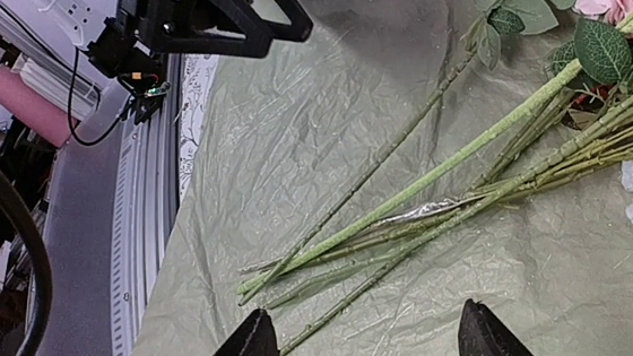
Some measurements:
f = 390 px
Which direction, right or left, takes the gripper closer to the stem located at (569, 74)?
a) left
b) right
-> b
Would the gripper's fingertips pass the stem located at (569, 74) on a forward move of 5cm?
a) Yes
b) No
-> b
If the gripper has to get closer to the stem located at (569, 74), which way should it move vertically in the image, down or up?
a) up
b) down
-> a
